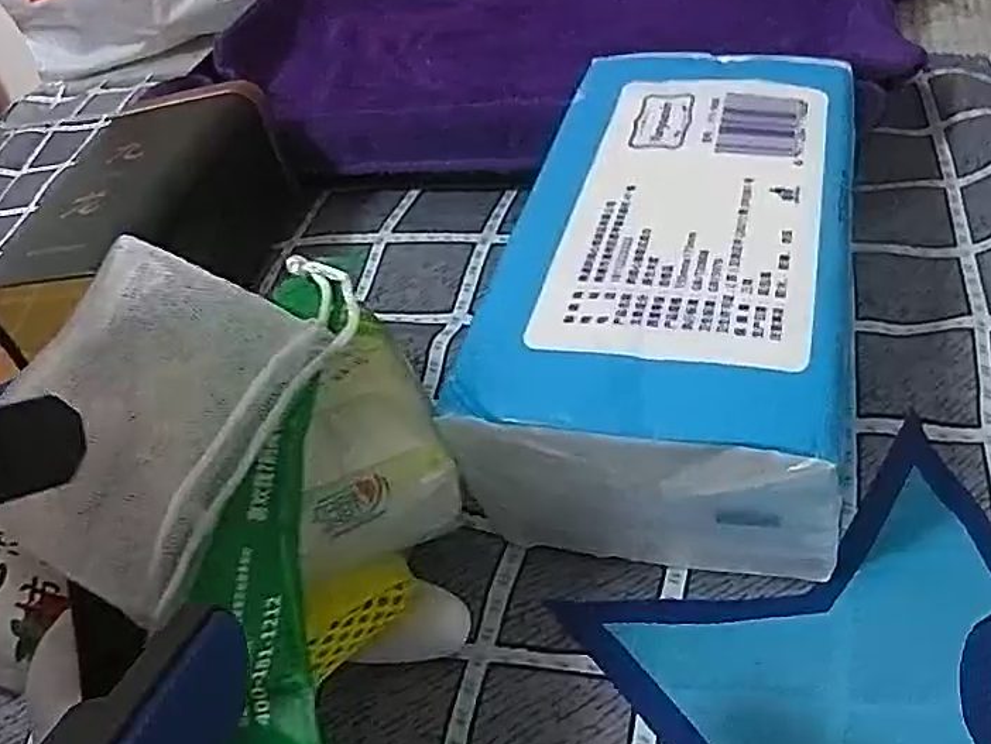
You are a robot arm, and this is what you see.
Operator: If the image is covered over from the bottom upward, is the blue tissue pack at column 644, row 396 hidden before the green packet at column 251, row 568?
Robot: no
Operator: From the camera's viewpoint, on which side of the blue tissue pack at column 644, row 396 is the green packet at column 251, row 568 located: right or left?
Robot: left
